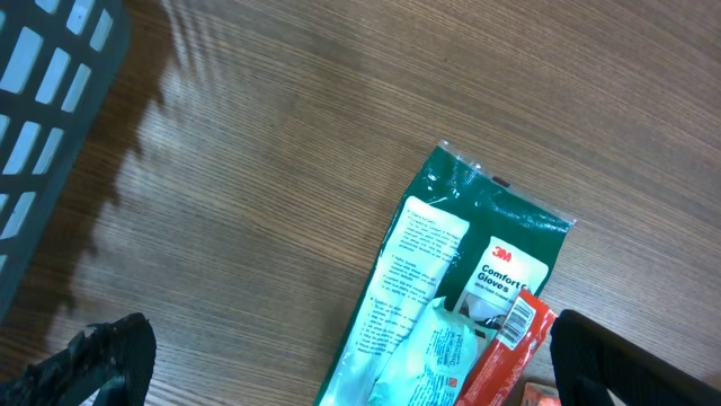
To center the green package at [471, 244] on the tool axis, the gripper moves 8cm to the right and 7cm down.
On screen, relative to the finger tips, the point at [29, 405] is lower.
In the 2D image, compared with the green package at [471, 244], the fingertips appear lower.
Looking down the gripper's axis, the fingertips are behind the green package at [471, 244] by 16cm.
